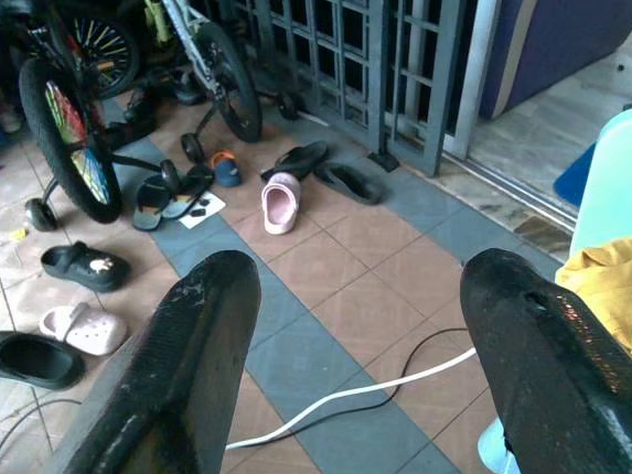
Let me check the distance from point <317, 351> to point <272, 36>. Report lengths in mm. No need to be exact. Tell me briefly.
distance from point <317, 351> to point <272, 36> is roughly 1101 mm

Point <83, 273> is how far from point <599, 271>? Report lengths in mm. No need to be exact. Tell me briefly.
From point <599, 271> to point <83, 273> it is 1100 mm.

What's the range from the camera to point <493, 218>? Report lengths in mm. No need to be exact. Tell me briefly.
The distance from the camera to point <493, 218> is 1150 mm.

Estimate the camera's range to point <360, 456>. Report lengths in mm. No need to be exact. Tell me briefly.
The camera sees point <360, 456> at a depth of 812 mm.

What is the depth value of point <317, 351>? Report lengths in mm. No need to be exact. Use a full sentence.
Seen from the camera, point <317, 351> lies at a depth of 956 mm.

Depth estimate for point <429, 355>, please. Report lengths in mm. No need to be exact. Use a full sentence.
The distance from the camera to point <429, 355> comes out to 924 mm.

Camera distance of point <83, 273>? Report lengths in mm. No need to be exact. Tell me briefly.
The depth of point <83, 273> is 1094 mm.

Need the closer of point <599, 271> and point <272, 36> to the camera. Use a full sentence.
Of point <272, 36> and point <599, 271>, the one nearer the lens is point <599, 271>.

